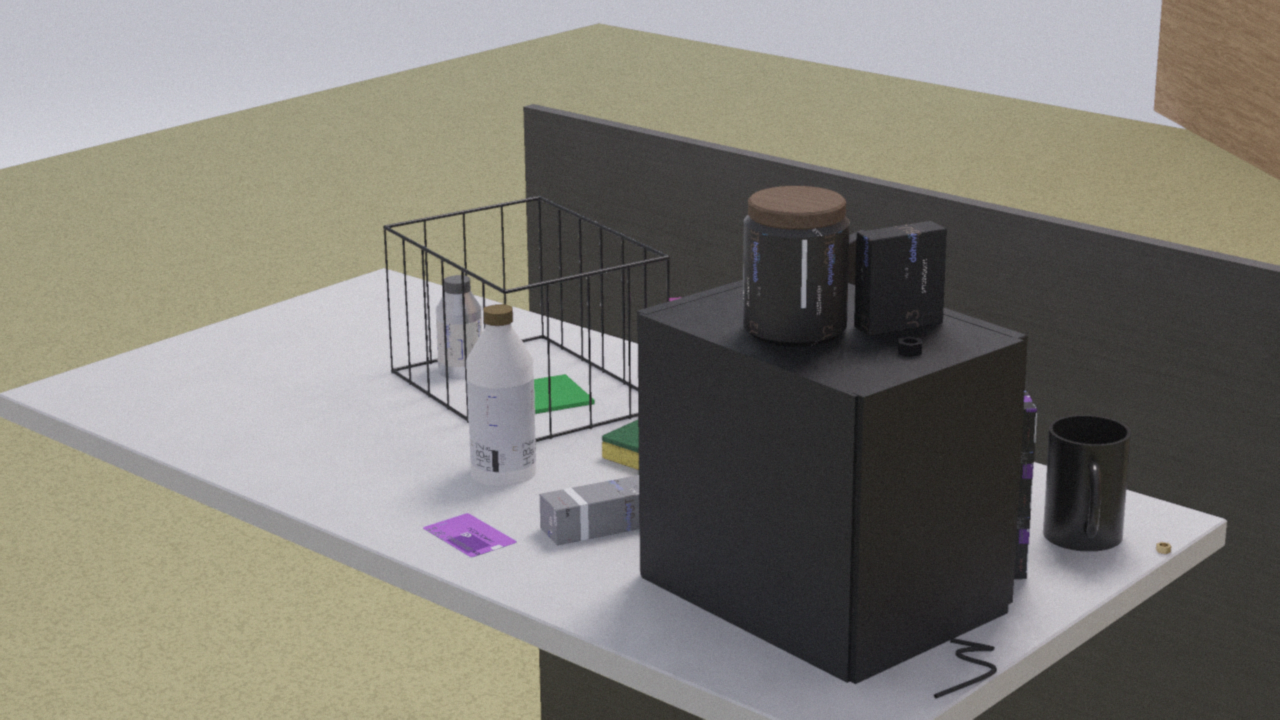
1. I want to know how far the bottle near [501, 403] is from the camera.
Looks like 7.2 feet.
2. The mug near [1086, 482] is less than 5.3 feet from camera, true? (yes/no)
no
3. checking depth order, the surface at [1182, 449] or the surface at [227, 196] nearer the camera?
That would be the surface at [1182, 449].
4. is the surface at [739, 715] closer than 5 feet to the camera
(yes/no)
no
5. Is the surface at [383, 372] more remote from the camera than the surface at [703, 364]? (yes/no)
yes
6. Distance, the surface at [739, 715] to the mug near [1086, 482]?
They're about 1.5 feet apart.
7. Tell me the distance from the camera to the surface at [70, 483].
That's 14.4 feet.
